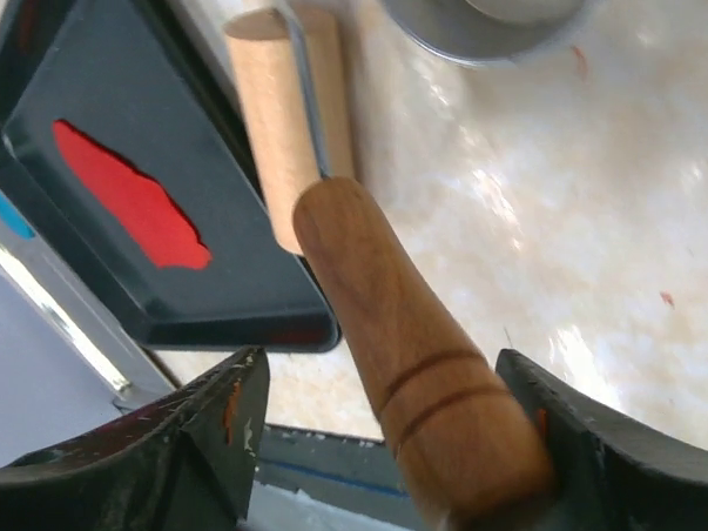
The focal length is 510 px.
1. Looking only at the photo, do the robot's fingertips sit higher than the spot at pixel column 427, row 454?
yes
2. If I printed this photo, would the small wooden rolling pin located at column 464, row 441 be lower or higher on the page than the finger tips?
lower
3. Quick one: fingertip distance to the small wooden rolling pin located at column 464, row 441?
about 65mm
